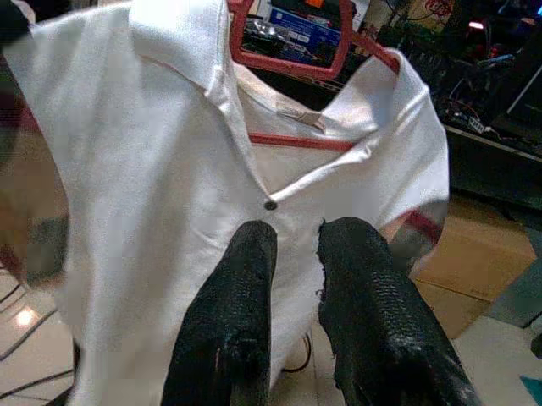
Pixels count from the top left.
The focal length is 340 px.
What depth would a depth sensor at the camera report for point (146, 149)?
9.9 inches
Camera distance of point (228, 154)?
10.2 inches
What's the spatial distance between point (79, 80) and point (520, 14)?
46.2 inches
